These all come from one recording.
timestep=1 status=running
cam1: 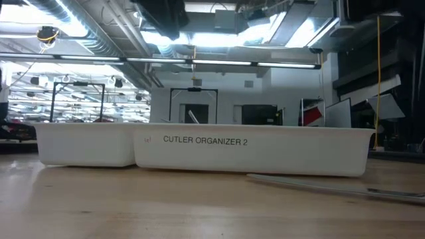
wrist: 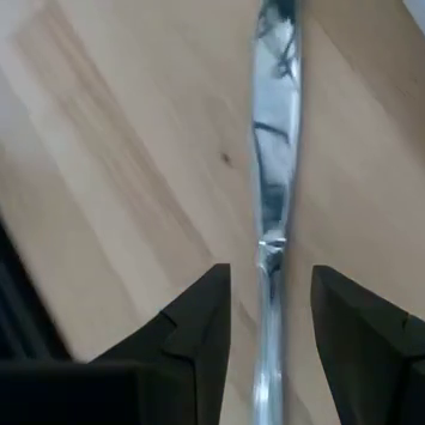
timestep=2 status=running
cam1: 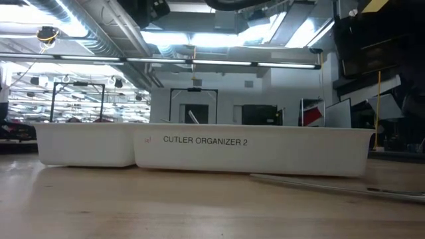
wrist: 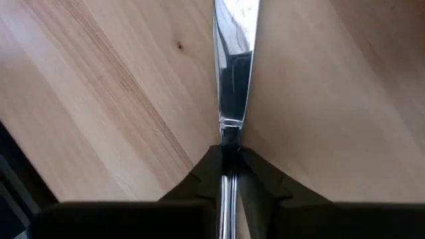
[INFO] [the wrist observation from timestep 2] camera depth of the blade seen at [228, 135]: 8 cm
